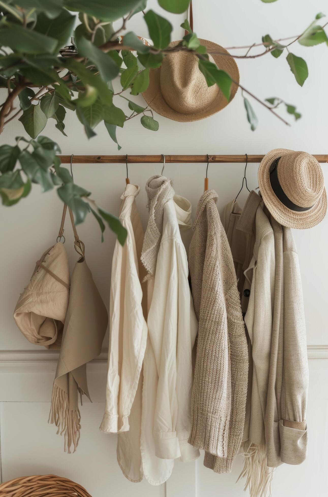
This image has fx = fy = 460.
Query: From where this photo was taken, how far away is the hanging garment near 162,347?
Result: 1170 millimeters
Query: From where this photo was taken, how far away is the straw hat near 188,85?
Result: 1244 millimeters
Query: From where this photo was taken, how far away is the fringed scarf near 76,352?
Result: 1258 millimeters
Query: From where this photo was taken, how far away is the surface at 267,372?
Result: 1225 millimeters
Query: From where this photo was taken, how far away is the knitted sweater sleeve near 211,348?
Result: 1136 millimeters
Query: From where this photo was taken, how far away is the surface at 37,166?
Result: 593 millimeters
